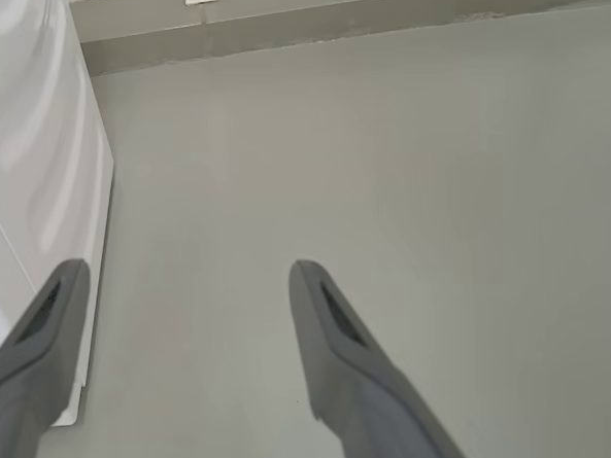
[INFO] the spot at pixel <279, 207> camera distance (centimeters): 64.1
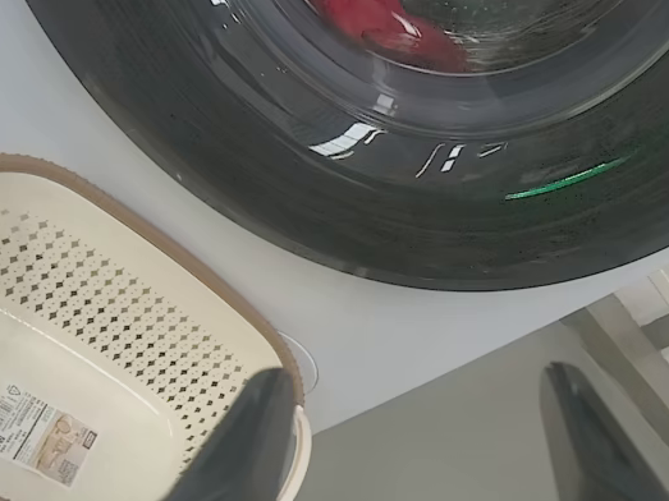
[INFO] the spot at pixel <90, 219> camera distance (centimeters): 47.7
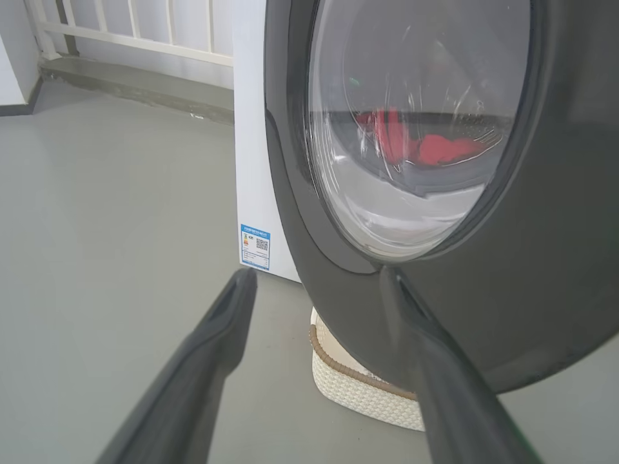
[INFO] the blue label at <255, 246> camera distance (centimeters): 65.0
